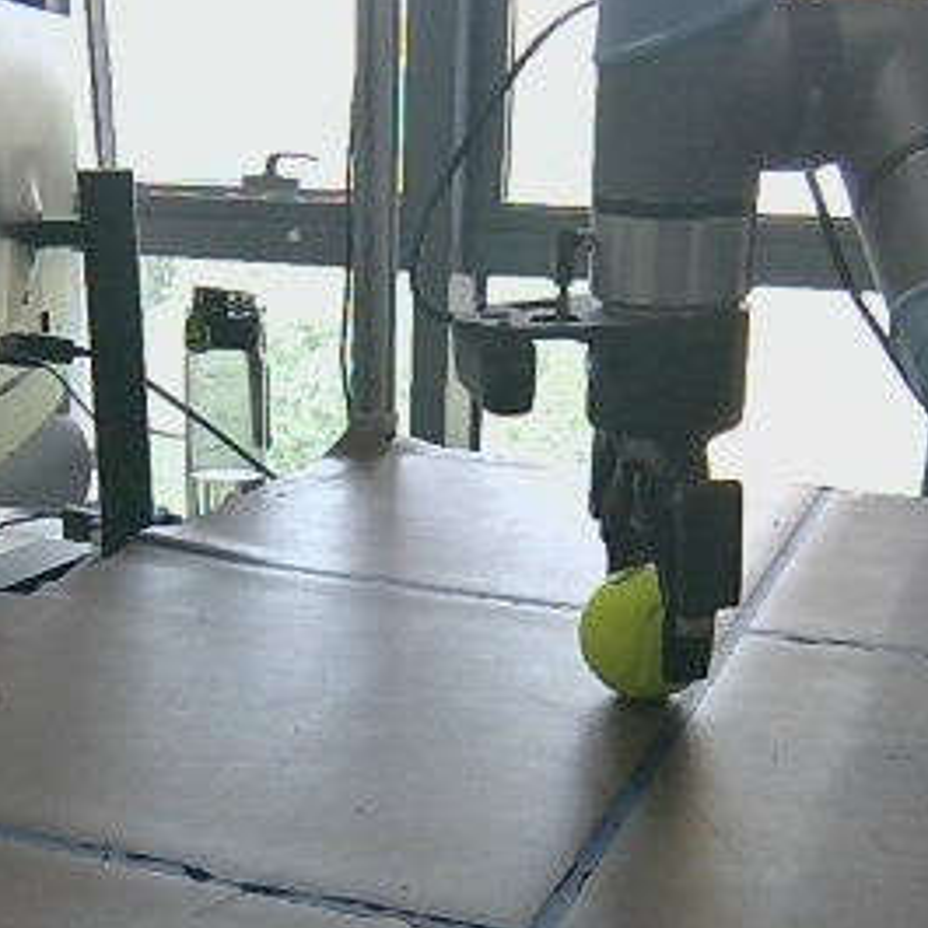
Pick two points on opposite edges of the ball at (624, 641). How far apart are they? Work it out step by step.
Physical size ≈ 6.3 cm
Edges: (612, 574), (634, 698)
Size in pixels = √((634 − 612)² + (698 − 574)²) = 126 px
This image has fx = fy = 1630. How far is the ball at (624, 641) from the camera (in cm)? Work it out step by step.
Depth = focal length × physical size ÷ size in pixels = 1630 × 6.3 ÷ 126 = 81.5 cm
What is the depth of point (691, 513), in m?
0.750
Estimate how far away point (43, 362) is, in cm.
124.7
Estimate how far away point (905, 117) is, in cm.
67.4
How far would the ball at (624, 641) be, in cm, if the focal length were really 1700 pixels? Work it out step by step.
Depth = focal length × physical size ÷ size in pixels = 1700 × 6.3 ÷ 126 = 85.0 cm
